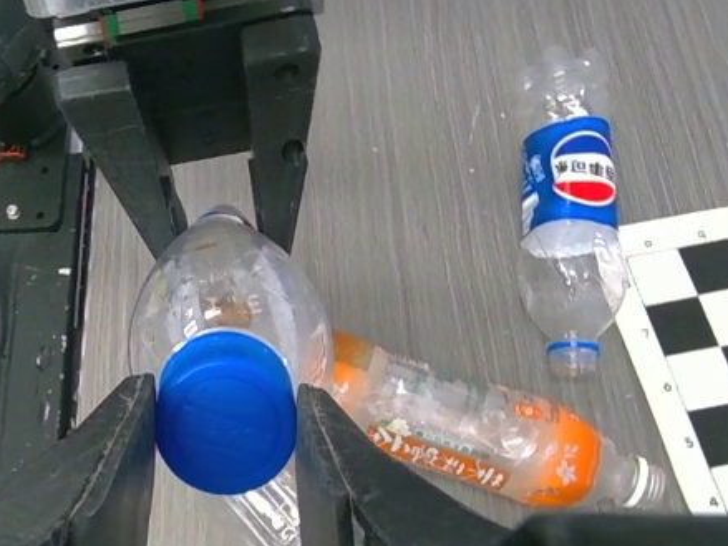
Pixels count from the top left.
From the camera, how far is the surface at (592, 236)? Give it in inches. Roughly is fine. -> 19 inches.
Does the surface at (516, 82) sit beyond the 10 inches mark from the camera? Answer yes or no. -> Yes.
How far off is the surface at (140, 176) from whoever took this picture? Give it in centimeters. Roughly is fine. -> 23 centimeters.
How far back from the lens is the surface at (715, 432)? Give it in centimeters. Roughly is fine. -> 49 centimeters.
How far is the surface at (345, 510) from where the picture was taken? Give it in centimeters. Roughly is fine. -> 8 centimeters.
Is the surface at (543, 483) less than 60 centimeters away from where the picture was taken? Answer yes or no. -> Yes.
